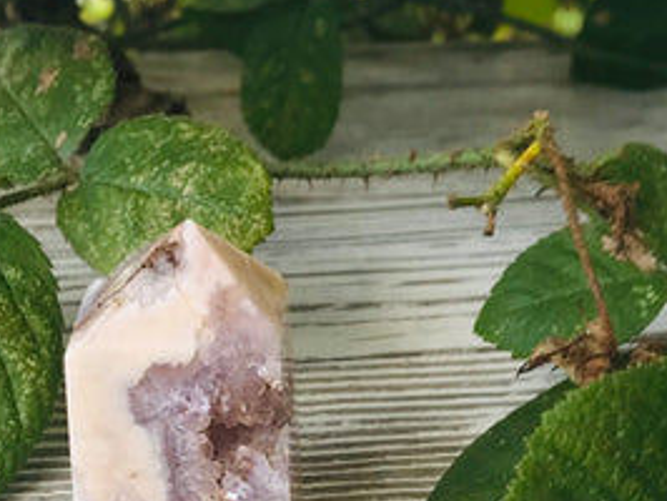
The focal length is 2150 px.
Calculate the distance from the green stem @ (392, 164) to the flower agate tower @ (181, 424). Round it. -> Around 7 centimetres.
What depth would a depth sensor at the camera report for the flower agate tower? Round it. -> Around 30 centimetres.
